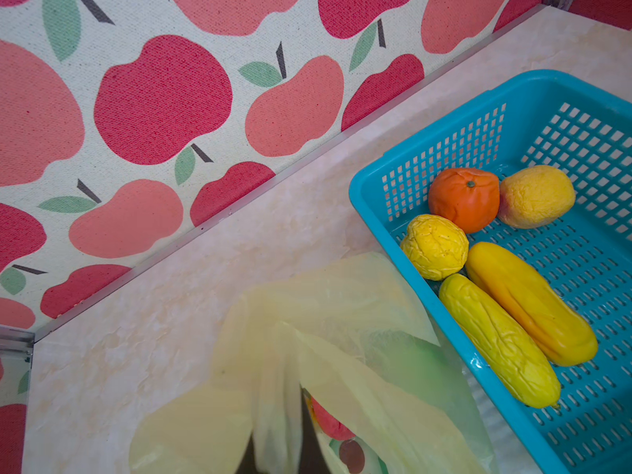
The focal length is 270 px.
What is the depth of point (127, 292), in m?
0.483
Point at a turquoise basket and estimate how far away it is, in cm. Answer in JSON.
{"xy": [545, 119], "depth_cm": 30.9}
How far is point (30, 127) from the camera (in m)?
0.317
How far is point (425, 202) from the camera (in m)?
0.369
